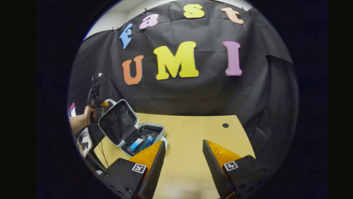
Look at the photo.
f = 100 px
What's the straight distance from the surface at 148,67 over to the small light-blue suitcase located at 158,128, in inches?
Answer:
22.8
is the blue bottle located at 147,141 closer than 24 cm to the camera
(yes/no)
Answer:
no
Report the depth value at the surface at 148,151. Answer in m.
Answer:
0.110
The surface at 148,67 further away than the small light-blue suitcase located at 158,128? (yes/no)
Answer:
yes
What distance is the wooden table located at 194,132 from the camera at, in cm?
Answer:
59.0
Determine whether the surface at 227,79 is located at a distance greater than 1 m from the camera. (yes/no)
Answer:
no
